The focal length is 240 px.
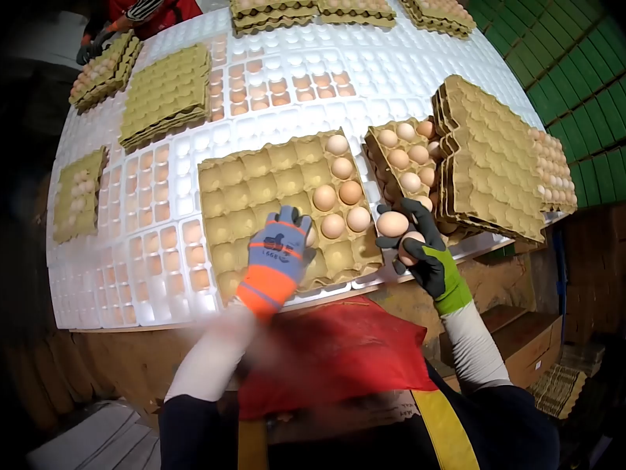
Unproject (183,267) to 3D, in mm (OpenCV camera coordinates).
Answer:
(-302, 75, 501)

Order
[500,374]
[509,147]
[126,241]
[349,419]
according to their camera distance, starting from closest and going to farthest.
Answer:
[349,419]
[500,374]
[509,147]
[126,241]

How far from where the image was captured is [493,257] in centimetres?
136.3

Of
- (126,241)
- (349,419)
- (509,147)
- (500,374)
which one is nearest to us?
(349,419)

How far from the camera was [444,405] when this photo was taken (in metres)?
0.150

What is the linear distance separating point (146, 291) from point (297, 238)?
46.2 cm

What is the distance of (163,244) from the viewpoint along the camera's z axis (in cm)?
52.6

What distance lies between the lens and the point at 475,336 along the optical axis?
0.280 m

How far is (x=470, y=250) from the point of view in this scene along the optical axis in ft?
1.764

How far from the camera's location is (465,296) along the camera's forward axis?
306 millimetres

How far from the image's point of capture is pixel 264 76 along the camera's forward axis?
0.588 meters

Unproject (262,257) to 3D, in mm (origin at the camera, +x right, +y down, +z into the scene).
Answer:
(-68, 29, 314)

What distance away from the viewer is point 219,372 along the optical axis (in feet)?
0.863

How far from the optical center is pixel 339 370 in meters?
0.217

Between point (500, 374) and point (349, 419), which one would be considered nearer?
point (349, 419)

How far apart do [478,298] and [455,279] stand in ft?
4.698

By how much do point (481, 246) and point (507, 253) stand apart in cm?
77.2

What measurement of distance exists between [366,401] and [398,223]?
0.256 m

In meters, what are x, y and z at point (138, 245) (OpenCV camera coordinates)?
(-0.451, 0.026, 0.501)

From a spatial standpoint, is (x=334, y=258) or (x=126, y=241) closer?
(x=334, y=258)

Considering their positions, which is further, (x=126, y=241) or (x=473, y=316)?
(x=126, y=241)

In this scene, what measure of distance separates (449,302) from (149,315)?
65.1 cm

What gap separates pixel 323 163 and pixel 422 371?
36.4 centimetres
